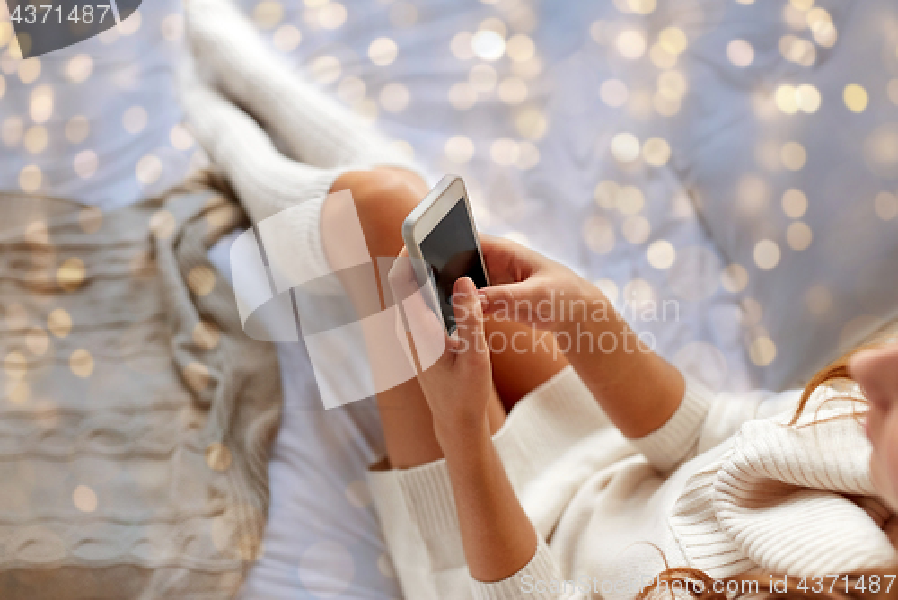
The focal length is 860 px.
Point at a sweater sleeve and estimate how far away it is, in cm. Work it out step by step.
Pixel: (677, 432)
Opposite edges: (654, 466), (706, 390)
Span in the image = sqrt((706 - 654)^2 + (466 - 390)^2) = 92 px
Actual span ≈ 8.4 cm
Distance from the camera = focal length * actual span / span in the image = 860 * 8.4 / 92 = 78.5 cm
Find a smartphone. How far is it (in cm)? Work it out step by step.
Pixel: (444, 243)
Opposite edges: (440, 180), (451, 333)
Span in the image = sqrt((451 - 440)^2 + (333 - 180)^2) = 153 px
Actual span ≈ 12.1 cm
Distance from the camera = focal length * actual span / span in the image = 860 * 12.1 / 153 = 68.0 cm
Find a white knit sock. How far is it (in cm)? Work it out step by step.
Pixel: (261, 169)
Opposite edges: (184, 83), (336, 290)
Span in the image = sqrt((336 - 184)^2 + (290 - 83)^2) = 257 px
Actual span ≈ 29.0 cm
Distance from the camera = focal length * actual span / span in the image = 860 * 29.0 / 257 = 97.0 cm
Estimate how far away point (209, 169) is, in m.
1.035
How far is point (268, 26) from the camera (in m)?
1.267
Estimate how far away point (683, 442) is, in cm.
79.0
